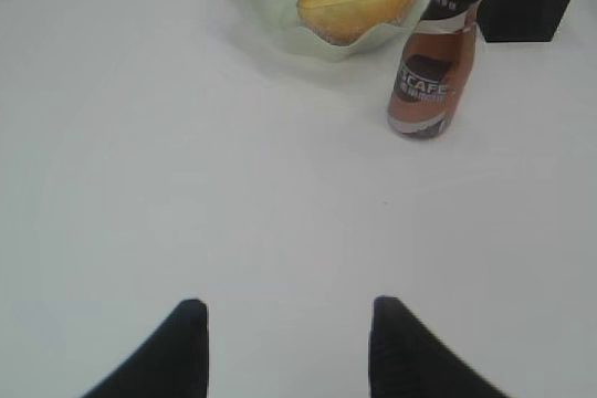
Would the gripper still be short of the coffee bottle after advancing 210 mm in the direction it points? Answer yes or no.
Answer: yes
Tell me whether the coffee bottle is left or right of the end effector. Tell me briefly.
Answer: The coffee bottle lies to the gripper's right.
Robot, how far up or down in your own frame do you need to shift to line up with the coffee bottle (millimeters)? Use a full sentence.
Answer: To line the gripper up with the coffee bottle in its own frame, it must move 25 mm up.
